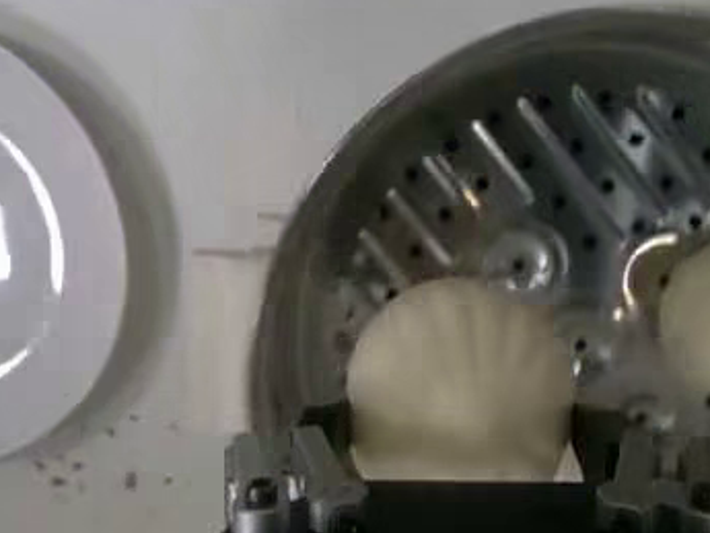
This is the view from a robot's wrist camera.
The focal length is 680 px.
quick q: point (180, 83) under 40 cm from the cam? No.
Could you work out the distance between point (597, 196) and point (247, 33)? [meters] 0.27 m.
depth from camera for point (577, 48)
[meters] 0.30 m.
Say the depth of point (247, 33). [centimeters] 46 cm.
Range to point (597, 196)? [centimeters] 32 cm.
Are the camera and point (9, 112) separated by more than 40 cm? Yes.
